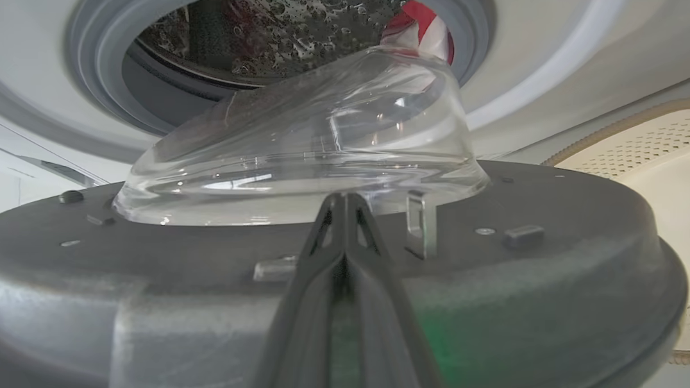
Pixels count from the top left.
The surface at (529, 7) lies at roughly 200 millimetres from the camera.
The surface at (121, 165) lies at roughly 379 millimetres from the camera.
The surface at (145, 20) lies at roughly 180 millimetres from the camera.
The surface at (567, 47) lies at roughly 238 millimetres from the camera.
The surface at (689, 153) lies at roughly 343 millimetres from the camera.
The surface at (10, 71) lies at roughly 211 millimetres from the camera.
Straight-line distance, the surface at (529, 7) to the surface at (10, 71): 323 millimetres.
